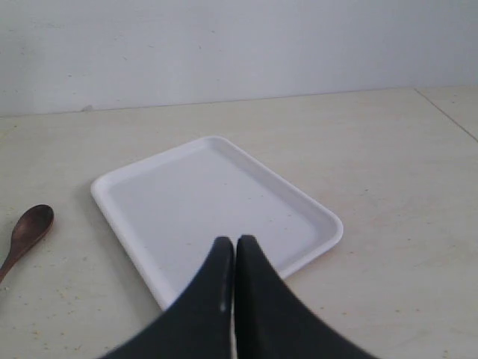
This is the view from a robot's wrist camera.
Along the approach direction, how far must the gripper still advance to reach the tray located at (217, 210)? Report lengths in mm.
270
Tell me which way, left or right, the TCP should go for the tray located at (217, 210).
left
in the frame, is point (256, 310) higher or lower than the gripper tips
lower
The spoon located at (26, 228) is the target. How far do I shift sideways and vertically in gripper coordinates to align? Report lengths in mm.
left by 219, down by 129
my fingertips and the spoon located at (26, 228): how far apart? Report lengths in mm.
353
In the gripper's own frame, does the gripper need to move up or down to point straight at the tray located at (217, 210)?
down
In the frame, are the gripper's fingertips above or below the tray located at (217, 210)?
below
